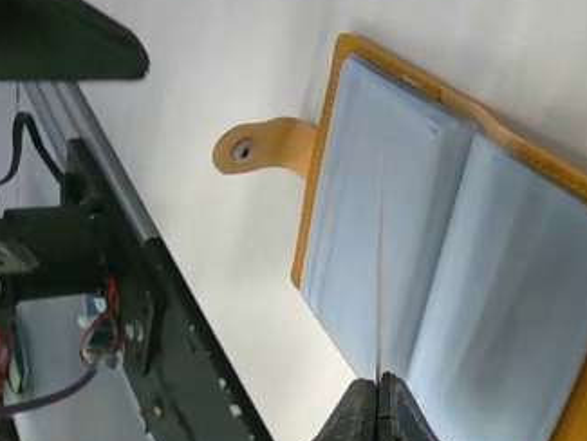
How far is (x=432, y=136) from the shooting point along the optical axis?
20.7cm

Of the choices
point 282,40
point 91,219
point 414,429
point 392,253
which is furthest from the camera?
point 91,219

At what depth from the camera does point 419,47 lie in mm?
226

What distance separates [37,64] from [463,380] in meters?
0.154

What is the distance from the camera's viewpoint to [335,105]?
25.6cm

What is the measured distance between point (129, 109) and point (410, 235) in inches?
12.15

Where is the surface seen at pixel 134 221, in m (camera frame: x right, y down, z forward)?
(-0.099, 0.002, 0.469)

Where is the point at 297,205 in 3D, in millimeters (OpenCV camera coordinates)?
(2, -6, 300)

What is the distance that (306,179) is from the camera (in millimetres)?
293

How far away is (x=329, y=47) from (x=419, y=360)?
123mm

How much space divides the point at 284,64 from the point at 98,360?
301 mm

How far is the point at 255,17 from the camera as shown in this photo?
321 millimetres

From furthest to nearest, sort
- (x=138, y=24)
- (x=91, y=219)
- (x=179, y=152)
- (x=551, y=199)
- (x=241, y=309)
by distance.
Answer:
(x=91, y=219) > (x=138, y=24) > (x=179, y=152) > (x=241, y=309) > (x=551, y=199)

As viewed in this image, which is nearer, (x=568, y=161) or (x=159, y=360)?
(x=568, y=161)

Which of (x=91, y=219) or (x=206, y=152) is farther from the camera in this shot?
(x=91, y=219)

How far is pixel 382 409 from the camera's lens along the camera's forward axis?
0.393ft

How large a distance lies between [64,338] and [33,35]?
0.533 m

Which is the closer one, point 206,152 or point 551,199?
point 551,199

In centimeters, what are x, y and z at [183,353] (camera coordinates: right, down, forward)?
(-6.5, 7.9, 42.7)

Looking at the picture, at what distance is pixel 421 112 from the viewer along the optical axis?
0.695 feet

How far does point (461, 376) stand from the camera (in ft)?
0.645

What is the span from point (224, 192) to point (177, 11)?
0.104 metres

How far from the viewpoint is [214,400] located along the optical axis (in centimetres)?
39.2
